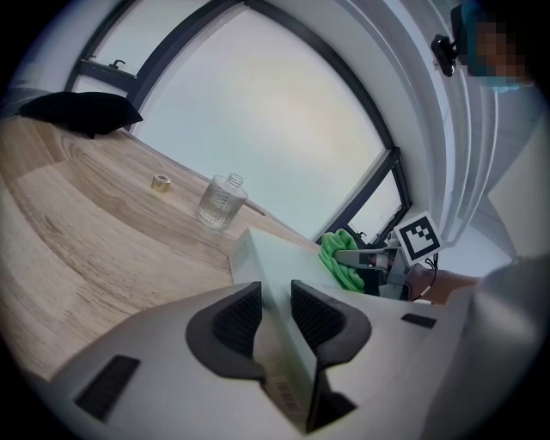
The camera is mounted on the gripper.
Q1. Quick sanity check: pixel <161, 196> more than 40 centimeters out from the camera? Format: JSON
A1. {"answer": false}

Q2. I need to know if pixel <220, 163> is closer than 44 centimeters to the camera. Format: JSON
A2. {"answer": false}

Q3. Is the distance from the camera to pixel <363, 200> smaller than the distance from the camera to pixel <332, 312>? Format: JSON
A3. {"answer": false}

